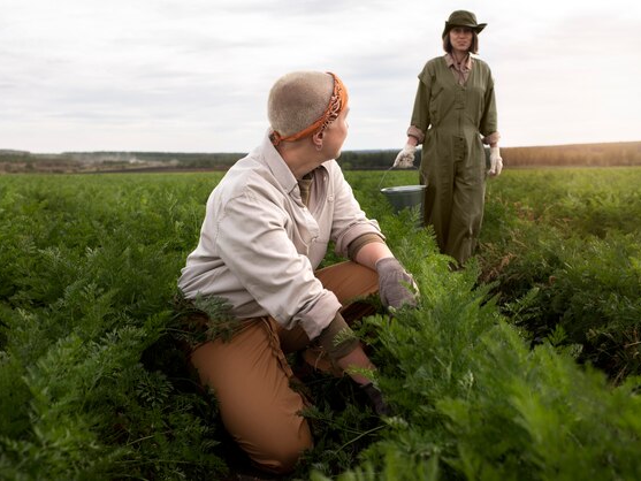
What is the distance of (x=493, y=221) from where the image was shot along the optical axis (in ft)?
32.1

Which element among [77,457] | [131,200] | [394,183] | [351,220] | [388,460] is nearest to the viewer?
[388,460]

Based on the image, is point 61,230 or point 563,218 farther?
point 563,218

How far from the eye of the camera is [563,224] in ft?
31.1

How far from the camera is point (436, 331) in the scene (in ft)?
7.86

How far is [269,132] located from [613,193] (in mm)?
9093

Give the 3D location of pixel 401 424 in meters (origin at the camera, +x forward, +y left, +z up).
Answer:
(2.01, -0.25, -0.57)

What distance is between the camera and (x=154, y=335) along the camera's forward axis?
115 inches

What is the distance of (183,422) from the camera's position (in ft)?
9.51

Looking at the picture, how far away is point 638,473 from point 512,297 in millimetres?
4363

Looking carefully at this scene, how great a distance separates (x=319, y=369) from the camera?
366cm

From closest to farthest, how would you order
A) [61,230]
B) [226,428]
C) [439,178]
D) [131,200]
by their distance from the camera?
[226,428]
[61,230]
[439,178]
[131,200]

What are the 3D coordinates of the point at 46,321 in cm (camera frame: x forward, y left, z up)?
(287, 120, -36)

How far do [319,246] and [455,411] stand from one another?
7.20ft

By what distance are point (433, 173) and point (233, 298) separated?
14.2 ft

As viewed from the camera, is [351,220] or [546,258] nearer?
[351,220]

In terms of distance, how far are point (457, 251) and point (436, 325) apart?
16.4 feet

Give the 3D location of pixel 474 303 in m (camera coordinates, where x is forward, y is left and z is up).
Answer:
(2.52, -0.60, -0.25)

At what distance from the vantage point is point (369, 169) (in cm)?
2640

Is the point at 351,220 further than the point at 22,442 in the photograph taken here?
Yes

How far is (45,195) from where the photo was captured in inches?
448

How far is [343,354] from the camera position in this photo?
3.00m

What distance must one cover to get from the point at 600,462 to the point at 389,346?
924 mm
